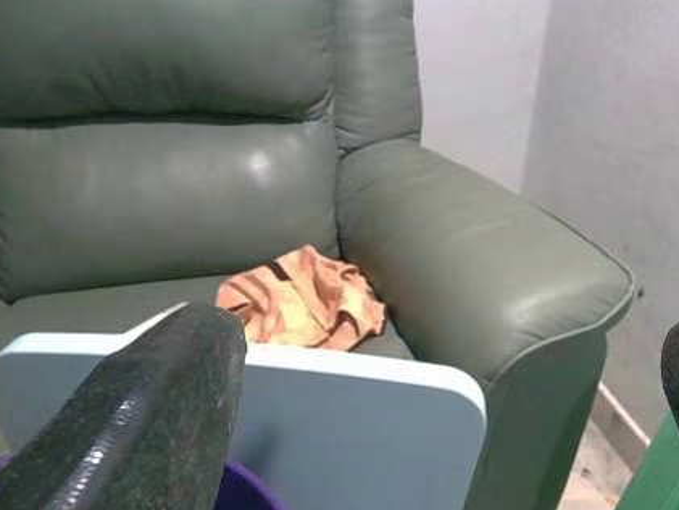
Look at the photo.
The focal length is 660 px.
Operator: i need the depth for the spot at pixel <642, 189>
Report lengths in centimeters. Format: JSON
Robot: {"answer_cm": 111.0}
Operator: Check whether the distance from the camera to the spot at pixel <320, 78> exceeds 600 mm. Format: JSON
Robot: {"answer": true}
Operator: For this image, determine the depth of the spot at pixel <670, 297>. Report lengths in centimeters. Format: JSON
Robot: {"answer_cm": 104.8}
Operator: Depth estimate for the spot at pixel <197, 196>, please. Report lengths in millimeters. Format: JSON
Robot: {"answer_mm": 1024}
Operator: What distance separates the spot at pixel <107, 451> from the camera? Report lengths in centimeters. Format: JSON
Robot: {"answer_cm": 6.3}
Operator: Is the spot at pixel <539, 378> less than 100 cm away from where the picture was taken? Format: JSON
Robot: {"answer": true}
